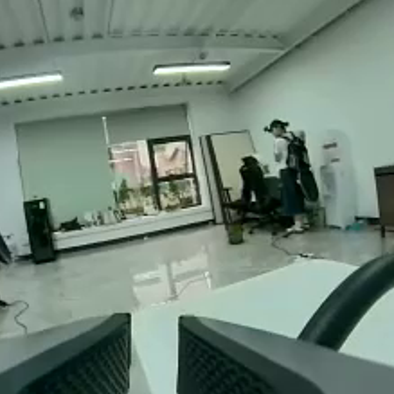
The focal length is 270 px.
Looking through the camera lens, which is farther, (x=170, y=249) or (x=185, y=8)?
(x=170, y=249)

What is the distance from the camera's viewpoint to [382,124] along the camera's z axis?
2740 millimetres

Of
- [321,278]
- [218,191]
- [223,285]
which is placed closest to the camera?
[321,278]

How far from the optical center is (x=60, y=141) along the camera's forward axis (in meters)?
3.916

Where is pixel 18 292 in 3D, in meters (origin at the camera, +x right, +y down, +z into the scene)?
(-1.853, 1.037, 2.409)

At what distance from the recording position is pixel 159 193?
4367 mm

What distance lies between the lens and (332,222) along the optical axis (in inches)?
133.27

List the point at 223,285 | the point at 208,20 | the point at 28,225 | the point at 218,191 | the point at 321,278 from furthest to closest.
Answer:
the point at 218,191, the point at 28,225, the point at 208,20, the point at 223,285, the point at 321,278

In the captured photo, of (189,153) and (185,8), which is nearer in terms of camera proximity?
(185,8)

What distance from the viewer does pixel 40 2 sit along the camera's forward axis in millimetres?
1848

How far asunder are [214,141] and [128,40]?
7.040ft

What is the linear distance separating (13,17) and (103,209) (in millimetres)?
2990

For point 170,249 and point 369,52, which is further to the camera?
point 170,249

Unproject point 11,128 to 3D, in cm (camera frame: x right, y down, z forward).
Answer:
(-293.1, -110.3, 363.3)

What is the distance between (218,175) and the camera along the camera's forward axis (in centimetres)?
446.3

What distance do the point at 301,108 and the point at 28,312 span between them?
411.8 cm

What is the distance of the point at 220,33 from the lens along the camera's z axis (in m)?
3.183

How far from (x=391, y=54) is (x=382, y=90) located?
393 mm

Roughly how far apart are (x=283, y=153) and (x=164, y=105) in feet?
7.156

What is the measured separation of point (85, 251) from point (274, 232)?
2.829m

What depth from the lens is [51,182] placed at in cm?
389.3

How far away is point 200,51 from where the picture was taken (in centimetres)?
342.6

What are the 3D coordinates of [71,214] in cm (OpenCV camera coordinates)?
(-200.5, 29.9, 402.6)
